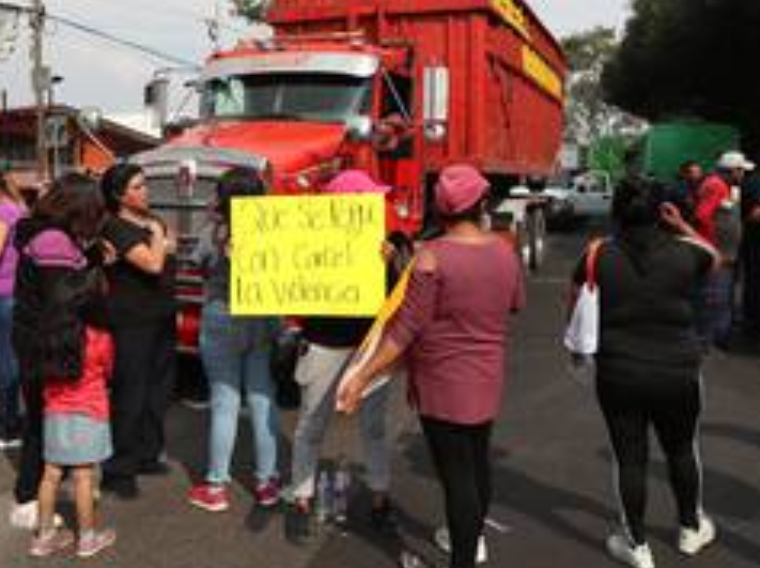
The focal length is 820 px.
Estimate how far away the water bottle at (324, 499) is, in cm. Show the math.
Endpoints: (324, 469), (322, 524)
Physical size ≈ 27.6 cm
Size in pixels = √((324 − 322)² + (524 − 469)²) = 55 px
Distance = focal length × physical size / size in pixels = 820 × 27.6 / 55 = 411.5 cm
